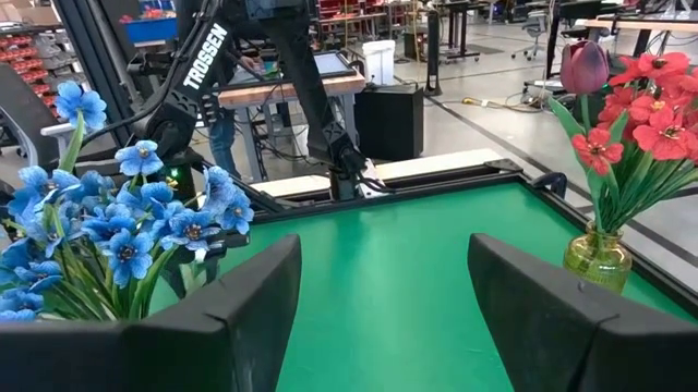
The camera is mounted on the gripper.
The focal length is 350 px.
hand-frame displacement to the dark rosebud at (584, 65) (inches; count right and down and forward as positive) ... [7.4, -2.1, 8.5]
